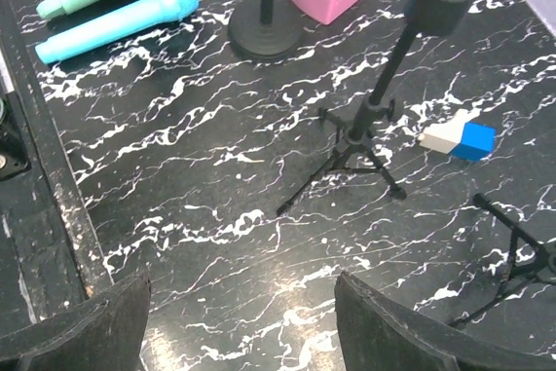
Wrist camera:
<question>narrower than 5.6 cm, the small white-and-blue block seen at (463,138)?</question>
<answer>No.</answer>
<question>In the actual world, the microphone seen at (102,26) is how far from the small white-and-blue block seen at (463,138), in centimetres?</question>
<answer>Best guess: 50.2 cm.</answer>
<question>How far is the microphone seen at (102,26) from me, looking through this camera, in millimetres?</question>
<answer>Roughly 525 mm from the viewpoint.</answer>
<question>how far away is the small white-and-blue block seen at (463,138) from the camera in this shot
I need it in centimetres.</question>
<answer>Looks like 47.1 cm.</answer>
